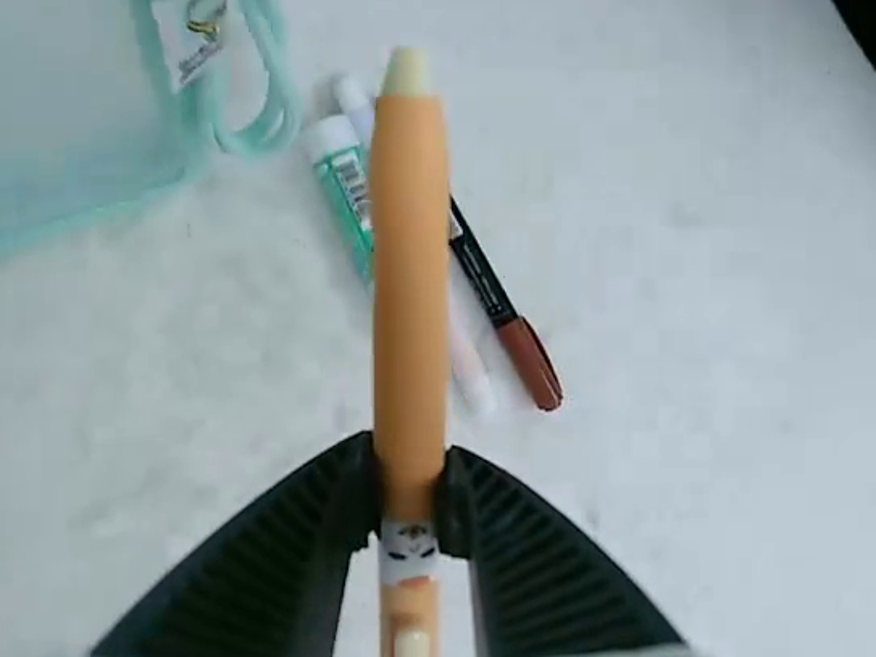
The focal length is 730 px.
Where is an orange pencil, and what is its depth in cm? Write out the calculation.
Position in the image: (410, 149)
Edges: (375, 395), (446, 395)
Size in pixels = 446 - 375 = 71 px
True size ≈ 1.2 cm
Distance = focal length × true size / size in pixels = 730 × 1.2 / 71 = 12.3 cm
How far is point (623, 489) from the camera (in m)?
0.326
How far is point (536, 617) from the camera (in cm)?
9.5
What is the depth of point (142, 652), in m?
0.086
